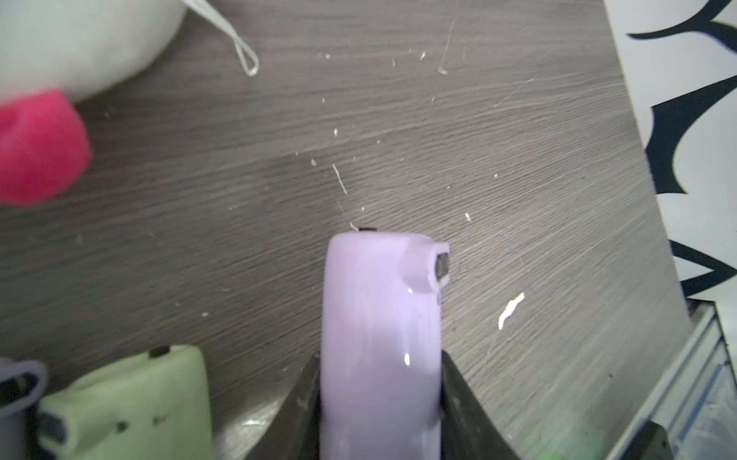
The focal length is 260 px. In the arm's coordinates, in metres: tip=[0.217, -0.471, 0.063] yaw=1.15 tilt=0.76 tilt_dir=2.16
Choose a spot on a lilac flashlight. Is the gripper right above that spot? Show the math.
Lilac flashlight: pixel (378, 338)
Spot straight below the gripper: (375, 366)
Error right in the image ≈ -0.013 m
Error up in the image ≈ 0.017 m
Image right, in the arm's axes = (cos(yaw), sin(yaw)) = (cos(1.15), sin(1.15)) = (0.408, 0.913)
Image up, in the arm's axes = (-sin(yaw), cos(yaw)) = (-0.913, 0.408)
Move = error right × image right + error up × image up = -0.013 × (0.408, 0.913) + 0.017 × (-0.913, 0.408) = (-0.021, -0.005) m
Target = tip + move = (0.217, -0.471) + (-0.021, -0.005) = (0.196, -0.476) m
Distance to move = √((-0.021)² + (-0.005)²) = 0.022 m
Lined up (within 0.02 m)? 0.022 ≥ 0.02, so no
